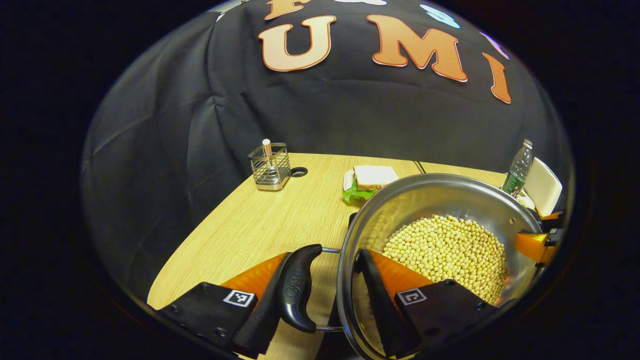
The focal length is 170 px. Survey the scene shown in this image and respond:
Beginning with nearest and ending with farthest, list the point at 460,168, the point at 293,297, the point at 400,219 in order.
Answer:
the point at 293,297, the point at 400,219, the point at 460,168

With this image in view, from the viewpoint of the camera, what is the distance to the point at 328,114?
1.704 ft

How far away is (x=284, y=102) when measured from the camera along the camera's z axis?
527 mm

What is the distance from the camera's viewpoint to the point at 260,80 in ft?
1.570

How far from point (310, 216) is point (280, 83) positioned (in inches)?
20.17

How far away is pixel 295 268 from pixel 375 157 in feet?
1.792

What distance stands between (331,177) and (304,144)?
231 mm

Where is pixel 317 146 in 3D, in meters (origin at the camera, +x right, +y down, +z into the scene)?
(-0.009, -0.143, 0.610)

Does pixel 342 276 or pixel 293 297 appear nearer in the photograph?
pixel 293 297

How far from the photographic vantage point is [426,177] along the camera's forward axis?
0.169 meters

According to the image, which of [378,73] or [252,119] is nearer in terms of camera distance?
[378,73]

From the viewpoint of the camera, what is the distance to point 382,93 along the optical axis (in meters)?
0.428

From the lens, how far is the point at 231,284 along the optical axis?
0.071 meters

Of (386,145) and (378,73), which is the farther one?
(386,145)

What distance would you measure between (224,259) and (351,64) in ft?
2.192

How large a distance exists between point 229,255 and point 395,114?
2.044 feet

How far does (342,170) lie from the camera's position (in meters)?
0.500

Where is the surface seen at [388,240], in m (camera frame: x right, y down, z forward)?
(0.082, 0.081, 0.172)

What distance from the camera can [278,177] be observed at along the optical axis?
0.408m

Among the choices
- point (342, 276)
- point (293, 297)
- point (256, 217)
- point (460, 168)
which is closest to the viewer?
point (293, 297)

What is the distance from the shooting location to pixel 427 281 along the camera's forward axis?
2.63 inches

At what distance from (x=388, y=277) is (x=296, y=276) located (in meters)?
0.060

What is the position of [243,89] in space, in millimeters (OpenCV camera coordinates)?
(-309, -411, 513)
